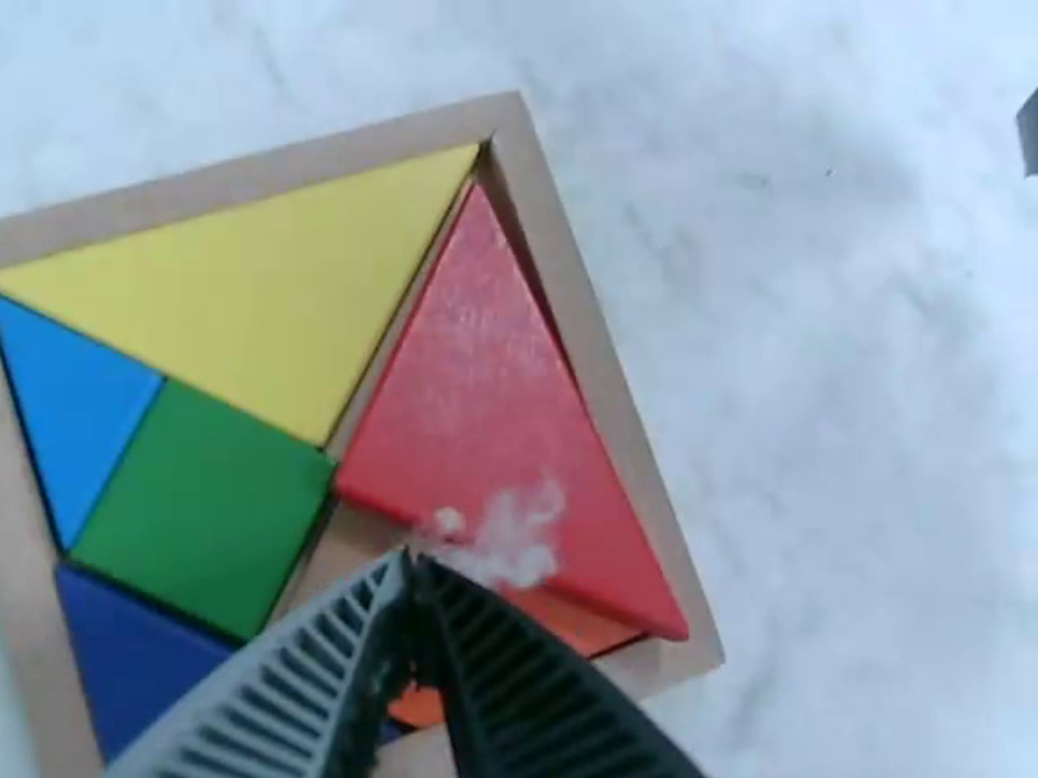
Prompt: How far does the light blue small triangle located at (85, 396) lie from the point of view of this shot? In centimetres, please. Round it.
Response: roughly 15 centimetres

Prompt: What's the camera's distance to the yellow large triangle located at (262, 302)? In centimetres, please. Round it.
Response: roughly 16 centimetres

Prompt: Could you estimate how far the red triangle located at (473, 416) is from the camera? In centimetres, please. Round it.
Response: roughly 15 centimetres

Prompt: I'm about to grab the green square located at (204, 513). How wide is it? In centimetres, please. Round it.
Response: roughly 4 centimetres

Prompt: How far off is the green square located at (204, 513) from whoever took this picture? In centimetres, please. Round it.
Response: roughly 15 centimetres

